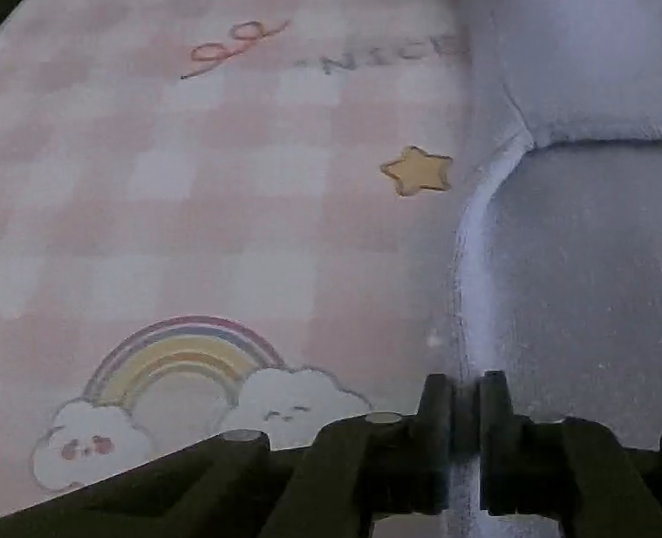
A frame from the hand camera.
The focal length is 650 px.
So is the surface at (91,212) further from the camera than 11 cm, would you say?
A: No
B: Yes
B
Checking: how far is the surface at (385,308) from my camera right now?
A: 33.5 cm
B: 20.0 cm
B
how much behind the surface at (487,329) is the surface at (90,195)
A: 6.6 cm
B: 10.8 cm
A
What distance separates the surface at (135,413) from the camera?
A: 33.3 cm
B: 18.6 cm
B
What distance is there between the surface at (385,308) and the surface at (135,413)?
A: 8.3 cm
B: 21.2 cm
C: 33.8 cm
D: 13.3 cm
A
